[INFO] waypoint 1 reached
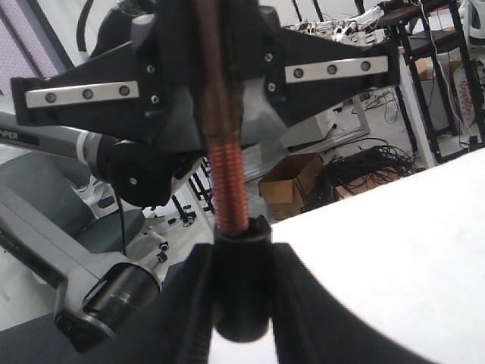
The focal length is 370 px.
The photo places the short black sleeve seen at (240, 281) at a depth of 103 mm.
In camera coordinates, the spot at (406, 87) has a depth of 1698 mm.
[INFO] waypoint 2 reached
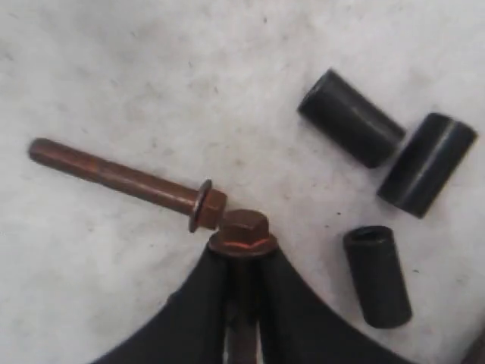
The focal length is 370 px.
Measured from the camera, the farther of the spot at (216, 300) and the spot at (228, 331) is the spot at (228, 331).
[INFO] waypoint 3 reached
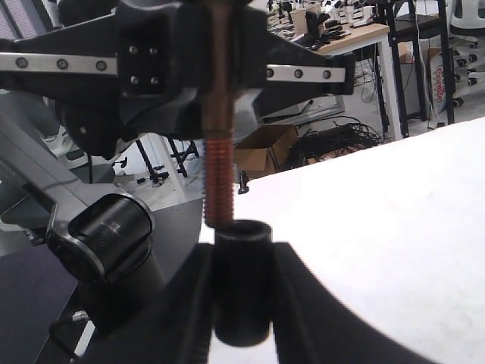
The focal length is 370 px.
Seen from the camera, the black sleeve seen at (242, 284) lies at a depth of 103 mm.
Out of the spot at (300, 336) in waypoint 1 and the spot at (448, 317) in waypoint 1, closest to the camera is the spot at (300, 336) in waypoint 1.
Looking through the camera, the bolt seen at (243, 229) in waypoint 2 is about 101 mm away.
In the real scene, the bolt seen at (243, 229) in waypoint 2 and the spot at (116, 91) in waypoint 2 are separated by 67 mm, point to point.
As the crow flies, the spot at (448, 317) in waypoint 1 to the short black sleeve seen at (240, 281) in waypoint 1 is 380 mm.
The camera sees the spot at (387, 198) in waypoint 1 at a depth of 628 mm.
